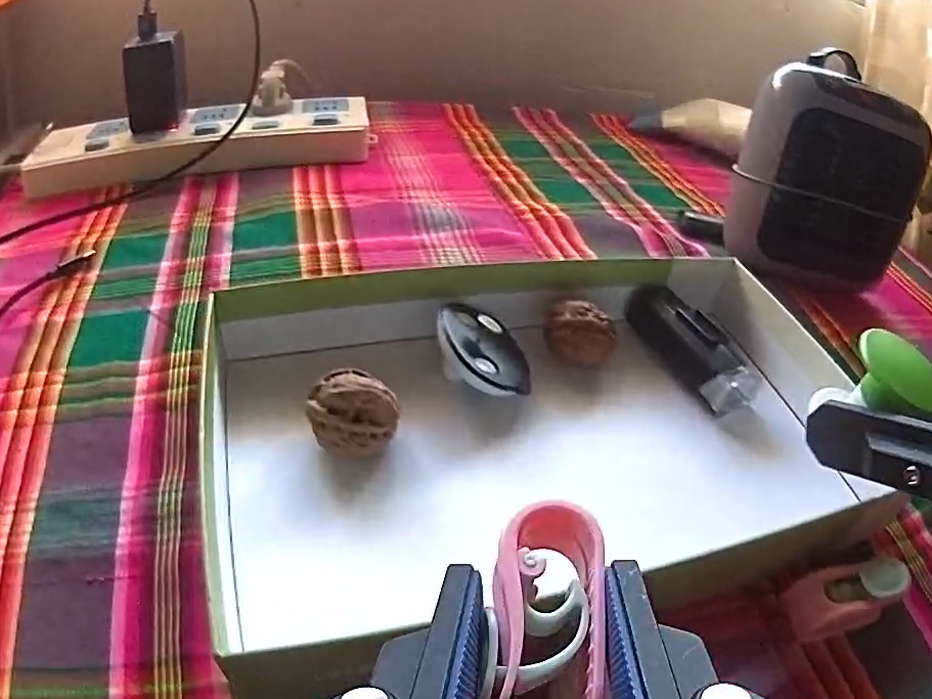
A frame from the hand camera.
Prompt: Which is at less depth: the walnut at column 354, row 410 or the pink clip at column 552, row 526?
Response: The pink clip.

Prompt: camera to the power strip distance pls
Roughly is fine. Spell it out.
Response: Thirty-six centimetres.

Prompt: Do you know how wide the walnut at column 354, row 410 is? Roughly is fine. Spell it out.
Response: Three centimetres.

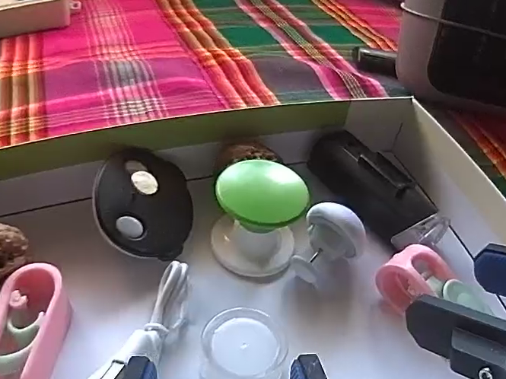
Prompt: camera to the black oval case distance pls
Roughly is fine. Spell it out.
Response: Seventeen centimetres.

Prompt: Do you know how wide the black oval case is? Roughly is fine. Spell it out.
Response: Four centimetres.

